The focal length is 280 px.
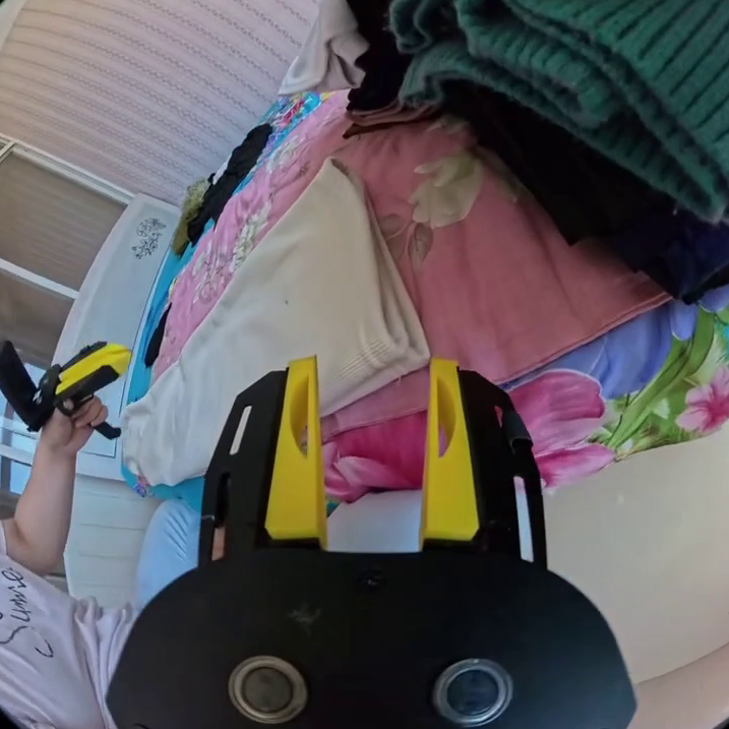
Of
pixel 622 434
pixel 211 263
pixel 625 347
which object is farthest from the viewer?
pixel 211 263

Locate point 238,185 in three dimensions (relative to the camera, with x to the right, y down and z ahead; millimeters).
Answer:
(-448, -625, 835)

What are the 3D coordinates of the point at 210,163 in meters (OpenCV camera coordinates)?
(-1.036, -1.334, 1.469)

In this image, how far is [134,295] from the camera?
1.35 metres

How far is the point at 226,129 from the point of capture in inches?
51.11

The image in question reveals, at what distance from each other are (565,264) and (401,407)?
149mm

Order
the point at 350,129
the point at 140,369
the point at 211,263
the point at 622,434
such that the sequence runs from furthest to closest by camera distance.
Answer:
1. the point at 140,369
2. the point at 211,263
3. the point at 350,129
4. the point at 622,434

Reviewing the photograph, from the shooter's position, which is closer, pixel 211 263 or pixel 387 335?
pixel 387 335

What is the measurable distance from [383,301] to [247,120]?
1939 millimetres

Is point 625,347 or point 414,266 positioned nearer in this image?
point 625,347

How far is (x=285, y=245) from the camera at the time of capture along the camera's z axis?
310mm

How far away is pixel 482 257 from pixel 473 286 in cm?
2.3

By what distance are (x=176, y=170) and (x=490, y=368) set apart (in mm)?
2252

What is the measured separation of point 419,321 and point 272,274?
20.9cm

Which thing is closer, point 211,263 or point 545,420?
point 545,420

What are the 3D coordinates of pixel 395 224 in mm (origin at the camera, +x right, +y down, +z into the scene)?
(28, -133, 251)

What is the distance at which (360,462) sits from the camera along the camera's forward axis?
224 millimetres

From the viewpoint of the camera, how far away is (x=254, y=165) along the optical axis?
818mm

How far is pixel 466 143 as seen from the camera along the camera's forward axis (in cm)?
21.7

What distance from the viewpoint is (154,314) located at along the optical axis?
4.413 ft

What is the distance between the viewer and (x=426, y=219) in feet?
0.74

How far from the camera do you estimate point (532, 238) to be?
0.16 metres

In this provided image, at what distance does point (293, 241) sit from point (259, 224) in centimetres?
28.6
